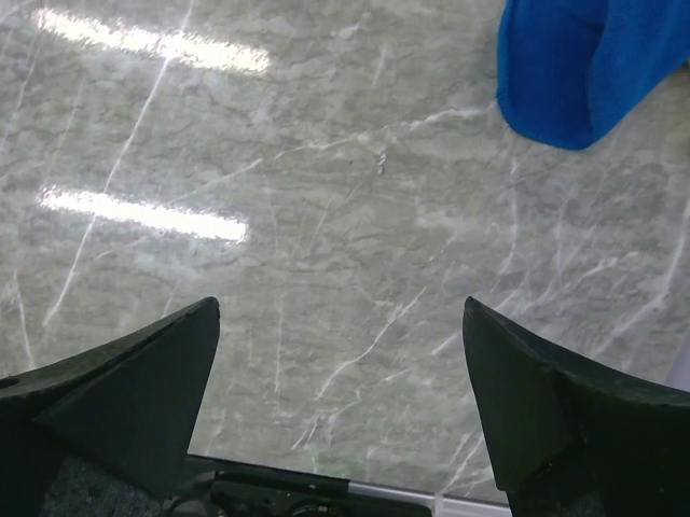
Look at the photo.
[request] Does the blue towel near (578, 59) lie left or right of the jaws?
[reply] right
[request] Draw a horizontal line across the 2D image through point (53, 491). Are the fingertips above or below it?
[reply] above
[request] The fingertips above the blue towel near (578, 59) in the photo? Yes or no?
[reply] no
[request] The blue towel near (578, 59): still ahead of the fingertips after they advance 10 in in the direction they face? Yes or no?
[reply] no
